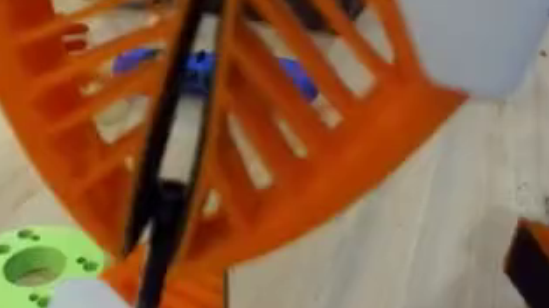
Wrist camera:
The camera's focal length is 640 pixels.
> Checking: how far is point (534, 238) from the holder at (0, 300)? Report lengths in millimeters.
It's about 289 millimeters.
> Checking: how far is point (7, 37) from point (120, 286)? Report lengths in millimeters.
It's about 82 millimeters.
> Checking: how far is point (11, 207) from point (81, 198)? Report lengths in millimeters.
It's about 374 millimeters.
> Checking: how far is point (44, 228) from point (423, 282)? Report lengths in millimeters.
It's about 254 millimeters.
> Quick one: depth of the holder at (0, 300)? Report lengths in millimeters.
The camera is 352 millimeters from the holder at (0, 300).
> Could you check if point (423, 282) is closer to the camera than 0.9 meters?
yes
